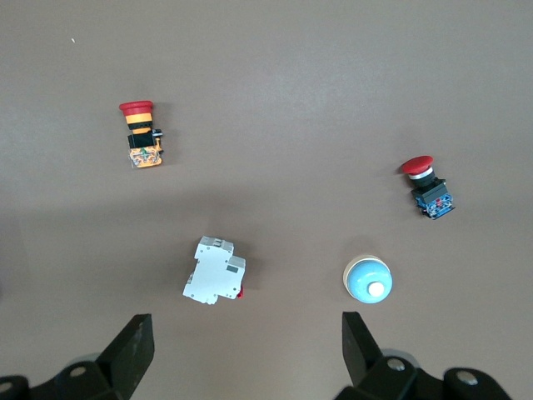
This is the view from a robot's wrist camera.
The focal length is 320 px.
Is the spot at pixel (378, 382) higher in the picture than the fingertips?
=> no
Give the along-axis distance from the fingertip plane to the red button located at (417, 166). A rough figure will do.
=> around 25 centimetres
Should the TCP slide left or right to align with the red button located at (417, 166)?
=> right
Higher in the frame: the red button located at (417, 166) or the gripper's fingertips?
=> the red button located at (417, 166)
